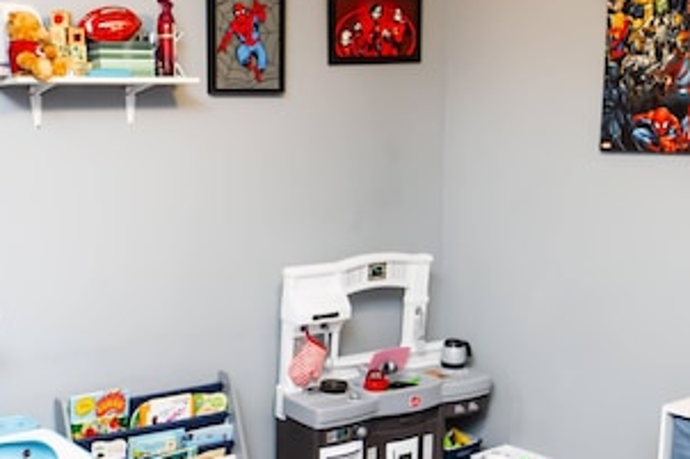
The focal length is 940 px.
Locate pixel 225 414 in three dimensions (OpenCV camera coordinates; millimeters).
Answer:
(-441, 684, 3428)

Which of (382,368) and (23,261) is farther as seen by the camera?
(382,368)

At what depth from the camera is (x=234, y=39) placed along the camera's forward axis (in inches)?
136

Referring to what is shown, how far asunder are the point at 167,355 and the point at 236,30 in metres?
1.20

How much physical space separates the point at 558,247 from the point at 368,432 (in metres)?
1.03

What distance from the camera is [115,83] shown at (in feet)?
9.87

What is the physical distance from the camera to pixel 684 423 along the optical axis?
303 cm

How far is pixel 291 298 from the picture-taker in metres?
3.60

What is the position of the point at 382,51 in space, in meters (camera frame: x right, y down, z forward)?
(0.14, -0.71, 3.94)

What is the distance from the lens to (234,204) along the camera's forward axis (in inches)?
138

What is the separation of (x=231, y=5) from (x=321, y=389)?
146 centimetres

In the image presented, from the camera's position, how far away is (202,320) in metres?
3.47

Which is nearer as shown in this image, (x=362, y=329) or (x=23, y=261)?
(x=23, y=261)

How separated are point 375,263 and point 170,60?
125 centimetres

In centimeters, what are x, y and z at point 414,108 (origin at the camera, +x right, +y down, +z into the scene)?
(28, -50, 411)

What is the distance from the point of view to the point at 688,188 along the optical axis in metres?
3.44

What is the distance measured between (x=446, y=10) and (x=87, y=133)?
1.77 meters

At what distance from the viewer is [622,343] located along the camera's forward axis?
366cm

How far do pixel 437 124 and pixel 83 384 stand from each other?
1.93 metres

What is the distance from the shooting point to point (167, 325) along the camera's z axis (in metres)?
3.37

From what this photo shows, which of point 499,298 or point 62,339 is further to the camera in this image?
point 499,298
